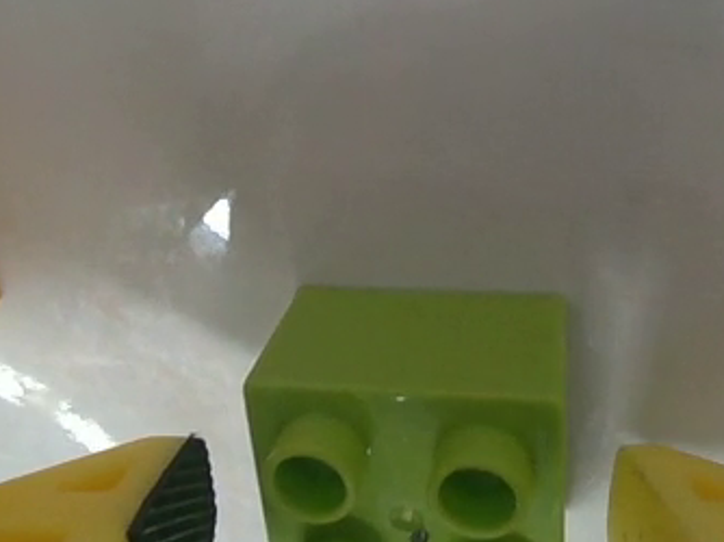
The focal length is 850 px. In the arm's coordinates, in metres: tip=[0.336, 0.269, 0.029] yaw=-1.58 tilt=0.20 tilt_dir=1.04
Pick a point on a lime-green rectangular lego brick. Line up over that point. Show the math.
Lime-green rectangular lego brick: at (369, 341)
Spot straight below the gripper: (409, 478)
Offset right in the picture: about -0.004 m
Offset up in the picture: about 0.017 m
Picture right, in the arm's axes = (cos(yaw), sin(yaw)) = (cos(-1.58), sin(-1.58)) = (-0.009, -1.000)
Picture up, in the arm's axes = (-sin(yaw), cos(yaw)) = (1.000, -0.009)
Move = offset right * picture right + offset up * picture up = -0.004 * (-0.009, -1.000) + 0.017 * (1.000, -0.009) = (0.017, 0.004) m
Target = tip + move = (0.336, 0.269) + (0.017, 0.004) = (0.353, 0.273) m
Distance to move = sqrt(0.017^2 + 0.004^2) = 0.017 m
Lined up before moving (within 0.02 m)? 0.017 < 0.02, so yes
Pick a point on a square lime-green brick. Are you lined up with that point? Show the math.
Square lime-green brick: at (404, 406)
Spot straight below the gripper: (409, 478)
Offset right in the picture: about 0.001 m
Offset up in the picture: about 0.016 m
Picture right, in the arm's axes = (cos(yaw), sin(yaw)) = (cos(-1.58), sin(-1.58)) = (-0.009, -1.000)
Picture up, in the arm's axes = (-sin(yaw), cos(yaw)) = (1.000, -0.009)
Move = offset right * picture right + offset up * picture up = 0.001 * (-0.009, -1.000) + 0.016 * (1.000, -0.009) = (0.016, -0.001) m
Target = tip + move = (0.336, 0.269) + (0.016, -0.001) = (0.352, 0.268) m
Distance to move = sqrt(0.016^2 + (-0.001)^2) = 0.016 m
Lined up (within 0.02 m)? 0.016 < 0.02, so yes
